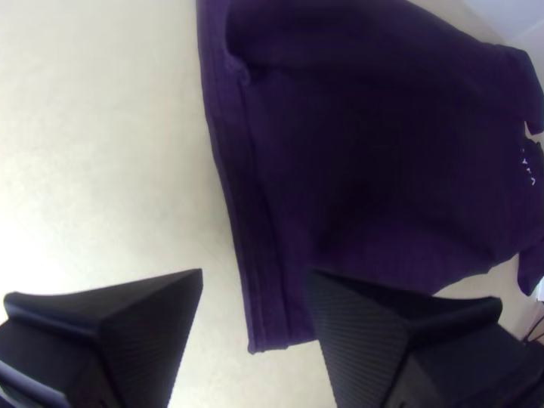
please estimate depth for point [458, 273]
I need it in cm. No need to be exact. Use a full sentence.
Point [458, 273] has a depth from the camera of 17 centimetres.
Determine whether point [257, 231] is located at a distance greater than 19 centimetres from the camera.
No
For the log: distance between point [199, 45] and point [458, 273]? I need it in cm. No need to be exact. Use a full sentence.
The actual distance between point [199, 45] and point [458, 273] is close to 26 centimetres.
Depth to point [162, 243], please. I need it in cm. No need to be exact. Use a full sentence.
The camera is separated from point [162, 243] by 13 centimetres.
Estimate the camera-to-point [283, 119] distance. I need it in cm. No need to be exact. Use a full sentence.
Along the camera's viewing axis, point [283, 119] is 14 centimetres out.
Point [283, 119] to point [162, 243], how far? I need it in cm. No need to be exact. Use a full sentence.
A string stretched from point [283, 119] to point [162, 243] would measure 10 centimetres.
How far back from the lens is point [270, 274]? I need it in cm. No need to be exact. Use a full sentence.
Point [270, 274] has a depth from the camera of 13 centimetres.
